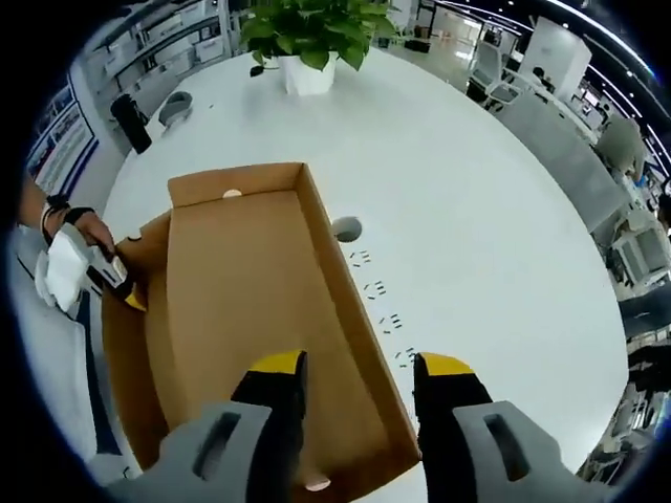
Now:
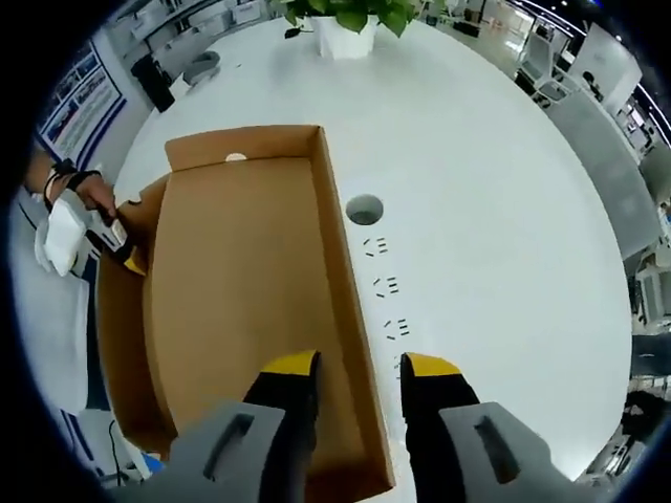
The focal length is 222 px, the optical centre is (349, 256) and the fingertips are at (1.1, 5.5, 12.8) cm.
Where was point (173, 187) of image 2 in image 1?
[177, 222]
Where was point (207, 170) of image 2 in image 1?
[206, 206]
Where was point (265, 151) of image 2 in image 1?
[257, 187]
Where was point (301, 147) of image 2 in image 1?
[289, 181]
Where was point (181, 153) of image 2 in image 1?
[182, 191]
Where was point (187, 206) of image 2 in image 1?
[194, 238]
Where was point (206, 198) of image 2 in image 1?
[211, 230]
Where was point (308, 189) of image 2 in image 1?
[299, 218]
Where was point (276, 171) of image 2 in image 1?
[269, 204]
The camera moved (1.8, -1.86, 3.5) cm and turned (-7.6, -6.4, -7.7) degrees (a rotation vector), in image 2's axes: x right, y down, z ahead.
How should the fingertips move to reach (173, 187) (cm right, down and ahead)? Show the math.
Same point in image 1: (177, 222)
Lens distortion: too large to triangulate
Estimated depth ≈ 15.8 cm
Right of the camera ≈ -17.2 cm
Down from the camera ≈ -6.8 cm
From the fingertips = (right, down, depth) - fingertips = (-17.2, -6.8, 15.8) - (1.1, 5.5, 12.8) = (-18.3, -12.3, 3.0) cm
Between the fingers? no
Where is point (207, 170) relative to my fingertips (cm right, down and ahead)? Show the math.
Same point in image 1: (206, 206)
Lens distortion: too large to triangulate
Estimated depth ≈ 17.3 cm
Right of the camera ≈ -14.0 cm
Down from the camera ≈ -8.5 cm
From the fingertips = (right, down, depth) - fingertips = (-14.0, -8.5, 17.3) - (1.1, 5.5, 12.8) = (-15.1, -14.0, 4.5) cm
Between the fingers? no
